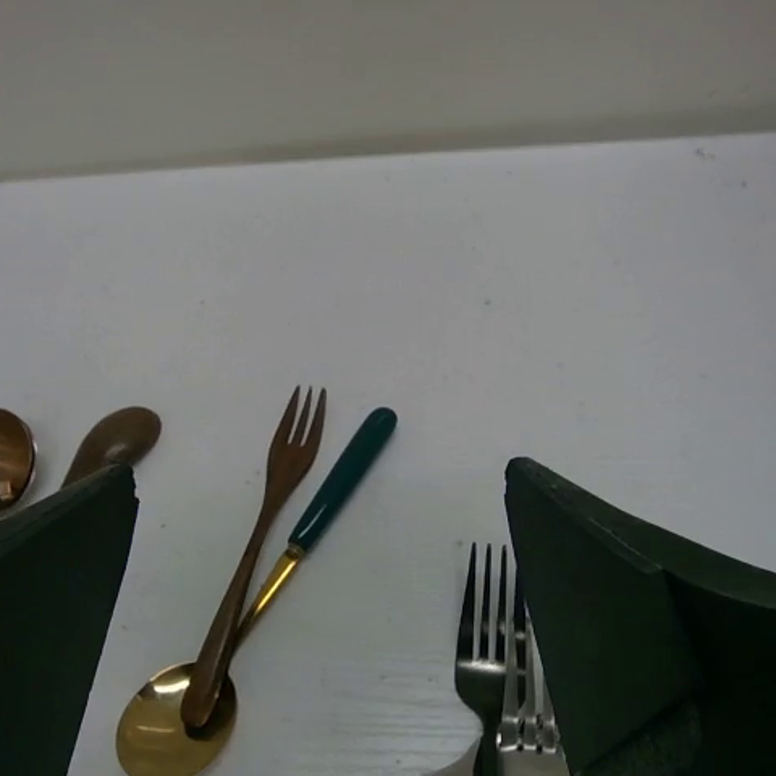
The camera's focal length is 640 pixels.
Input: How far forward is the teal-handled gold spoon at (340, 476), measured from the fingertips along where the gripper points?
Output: about 0.08 m
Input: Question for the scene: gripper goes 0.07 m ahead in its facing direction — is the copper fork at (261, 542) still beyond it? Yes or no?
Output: no
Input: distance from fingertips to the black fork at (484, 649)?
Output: about 0.13 m
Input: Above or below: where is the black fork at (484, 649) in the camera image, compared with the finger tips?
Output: below
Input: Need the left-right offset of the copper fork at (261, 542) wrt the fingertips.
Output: left by 0.03 m
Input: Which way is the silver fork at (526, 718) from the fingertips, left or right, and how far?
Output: right by 0.07 m
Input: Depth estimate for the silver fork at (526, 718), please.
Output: about 0.22 m
